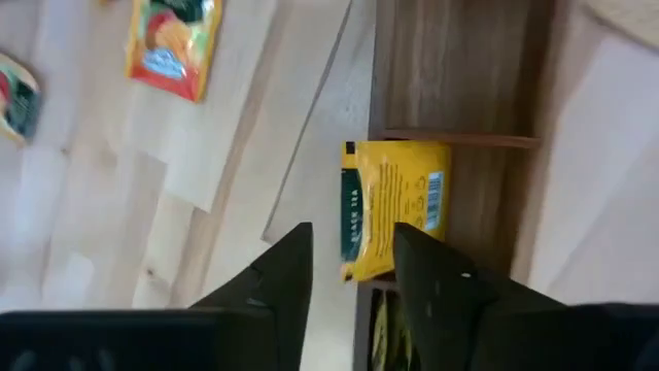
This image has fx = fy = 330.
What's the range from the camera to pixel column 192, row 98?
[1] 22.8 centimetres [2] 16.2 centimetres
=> [1]
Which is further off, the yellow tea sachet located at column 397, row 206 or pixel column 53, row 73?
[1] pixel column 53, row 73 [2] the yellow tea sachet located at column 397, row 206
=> [1]
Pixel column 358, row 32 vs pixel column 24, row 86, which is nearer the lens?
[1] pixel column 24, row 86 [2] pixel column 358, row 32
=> [2]
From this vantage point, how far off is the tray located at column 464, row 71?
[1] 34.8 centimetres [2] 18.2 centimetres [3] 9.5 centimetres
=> [2]
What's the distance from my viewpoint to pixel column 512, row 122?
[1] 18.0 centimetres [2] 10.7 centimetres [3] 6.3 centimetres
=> [1]
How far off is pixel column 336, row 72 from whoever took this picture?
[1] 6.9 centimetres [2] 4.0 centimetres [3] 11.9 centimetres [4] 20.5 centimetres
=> [4]
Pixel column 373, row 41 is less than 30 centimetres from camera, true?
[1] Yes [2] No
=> [1]
